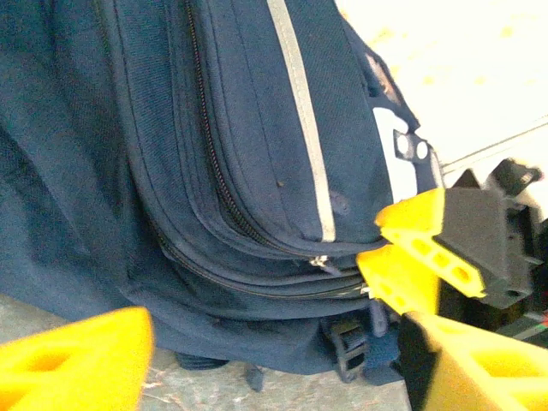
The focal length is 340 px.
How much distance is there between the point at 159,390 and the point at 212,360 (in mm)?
35

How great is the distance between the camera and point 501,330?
17.0 cm

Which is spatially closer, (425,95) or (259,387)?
(259,387)

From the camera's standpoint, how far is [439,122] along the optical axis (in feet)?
2.301

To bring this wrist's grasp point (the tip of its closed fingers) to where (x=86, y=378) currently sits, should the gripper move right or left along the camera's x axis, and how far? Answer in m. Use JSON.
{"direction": "left", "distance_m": 0.039}

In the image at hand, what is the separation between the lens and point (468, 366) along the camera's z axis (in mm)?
64

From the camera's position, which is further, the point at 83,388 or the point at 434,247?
the point at 434,247

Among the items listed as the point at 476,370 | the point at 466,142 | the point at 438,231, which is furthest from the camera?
the point at 466,142

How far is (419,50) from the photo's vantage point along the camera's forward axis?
21.42 inches

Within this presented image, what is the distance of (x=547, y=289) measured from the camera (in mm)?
168

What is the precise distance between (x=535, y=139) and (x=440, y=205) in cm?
71.5

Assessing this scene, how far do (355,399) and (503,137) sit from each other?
0.704 metres

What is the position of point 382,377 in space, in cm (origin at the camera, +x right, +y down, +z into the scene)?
(10.3, 15.7, 30.7)

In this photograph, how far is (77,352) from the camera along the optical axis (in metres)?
0.071

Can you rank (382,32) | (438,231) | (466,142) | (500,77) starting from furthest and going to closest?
(466,142), (500,77), (382,32), (438,231)

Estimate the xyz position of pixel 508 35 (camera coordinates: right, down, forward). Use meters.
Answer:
(0.373, -0.268, 0.523)

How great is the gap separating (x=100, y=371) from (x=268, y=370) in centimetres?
18.6

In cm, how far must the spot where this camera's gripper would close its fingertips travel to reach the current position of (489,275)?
11.8

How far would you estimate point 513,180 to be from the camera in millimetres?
227

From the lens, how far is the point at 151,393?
0.178m

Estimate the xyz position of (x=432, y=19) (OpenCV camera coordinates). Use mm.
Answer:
(243, -278, 496)

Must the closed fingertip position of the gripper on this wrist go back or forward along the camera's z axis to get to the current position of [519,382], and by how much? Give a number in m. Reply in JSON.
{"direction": "back", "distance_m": 0.035}

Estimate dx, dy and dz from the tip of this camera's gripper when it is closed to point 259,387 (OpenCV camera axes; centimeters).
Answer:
(-0.8, 8.8, 13.3)

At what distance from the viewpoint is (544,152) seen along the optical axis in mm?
691

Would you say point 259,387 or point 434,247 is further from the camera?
point 259,387

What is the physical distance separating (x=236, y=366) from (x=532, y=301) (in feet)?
0.560
